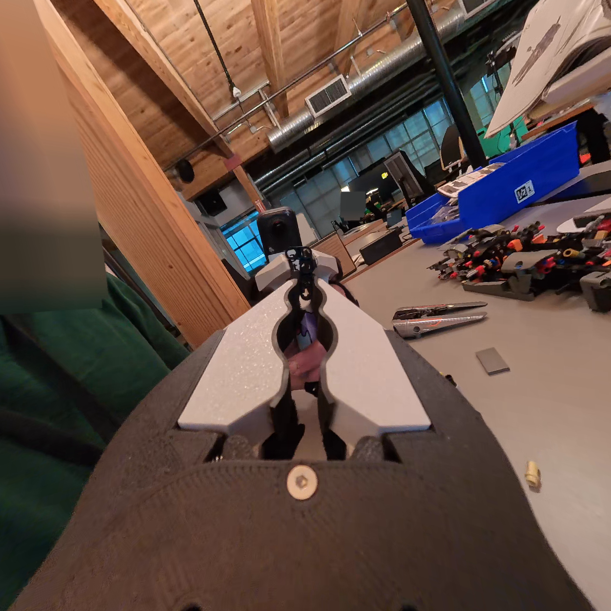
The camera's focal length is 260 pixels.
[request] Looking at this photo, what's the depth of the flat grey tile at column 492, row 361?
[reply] 23 centimetres.
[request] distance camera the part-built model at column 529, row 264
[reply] 26 centimetres.
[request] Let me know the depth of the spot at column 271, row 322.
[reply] 10 centimetres.
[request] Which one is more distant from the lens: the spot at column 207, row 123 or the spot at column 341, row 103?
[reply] The spot at column 341, row 103.
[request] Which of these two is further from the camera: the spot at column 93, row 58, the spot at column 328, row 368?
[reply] The spot at column 93, row 58.
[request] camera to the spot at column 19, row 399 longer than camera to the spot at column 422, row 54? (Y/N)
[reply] N.
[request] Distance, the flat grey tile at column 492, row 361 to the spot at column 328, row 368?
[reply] 22 centimetres.
